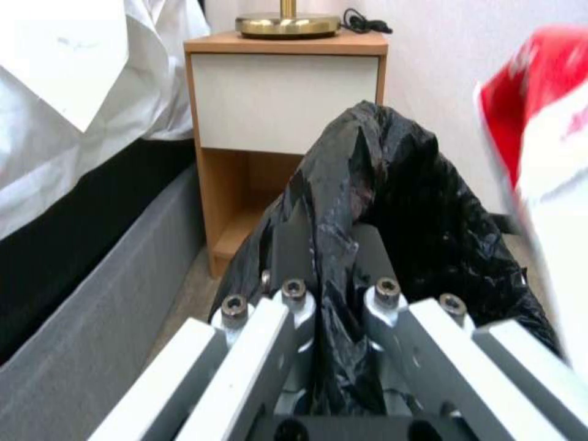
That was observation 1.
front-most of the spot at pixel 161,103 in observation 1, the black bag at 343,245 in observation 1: black bag at 343,245 in observation 1
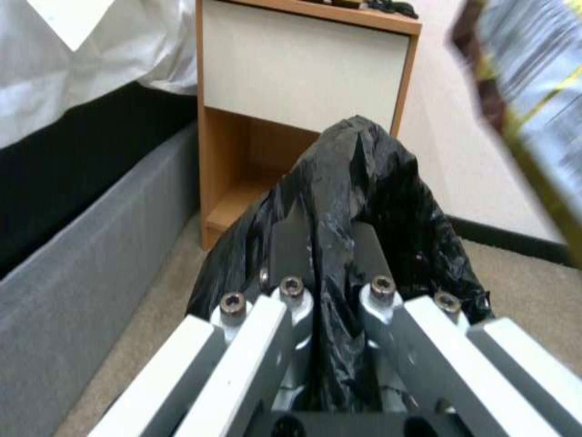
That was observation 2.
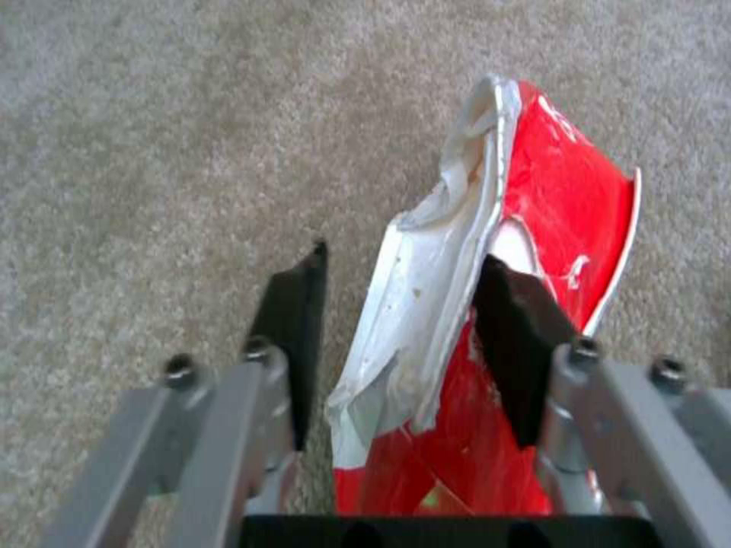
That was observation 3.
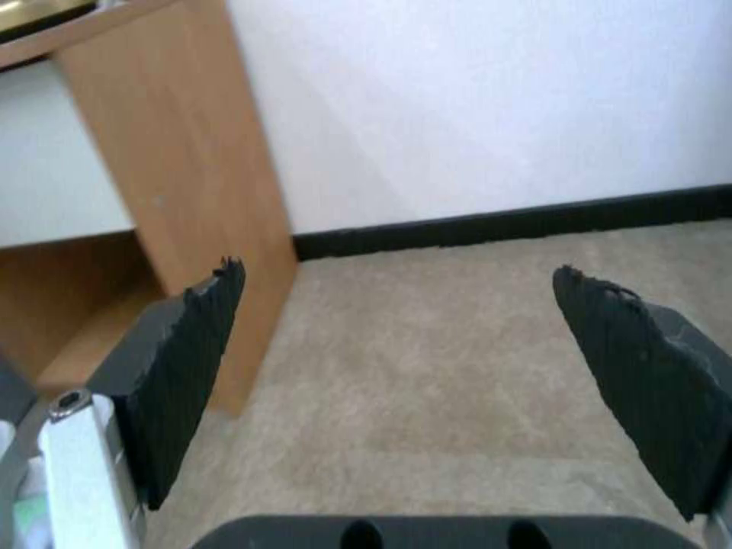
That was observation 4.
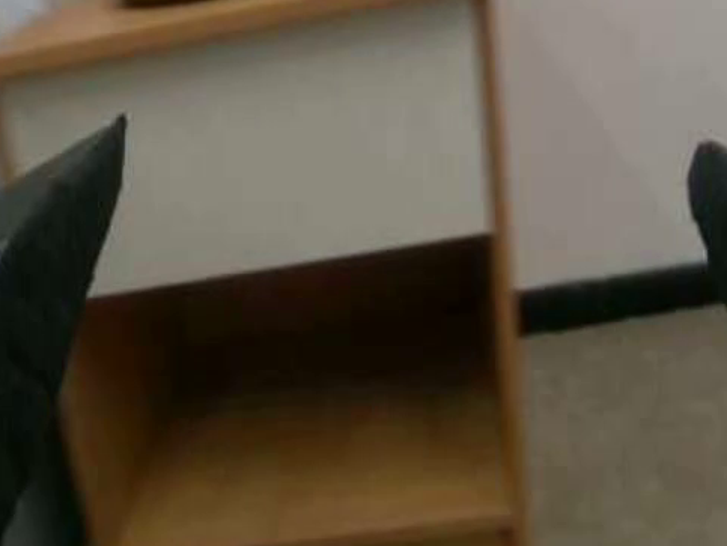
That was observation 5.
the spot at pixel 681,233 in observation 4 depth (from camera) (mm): 641
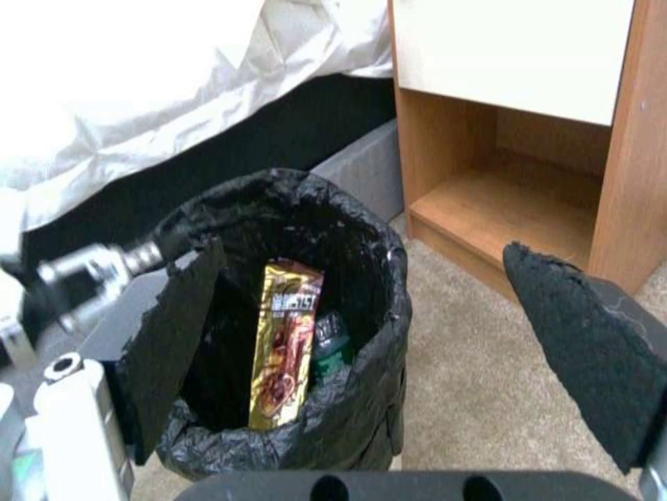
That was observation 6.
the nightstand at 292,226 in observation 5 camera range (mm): 587
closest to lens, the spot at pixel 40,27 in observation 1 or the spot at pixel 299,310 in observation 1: spot at pixel 299,310 in observation 1
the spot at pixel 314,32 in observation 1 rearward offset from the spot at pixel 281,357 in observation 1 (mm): 519
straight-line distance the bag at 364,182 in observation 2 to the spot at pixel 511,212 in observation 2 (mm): 967
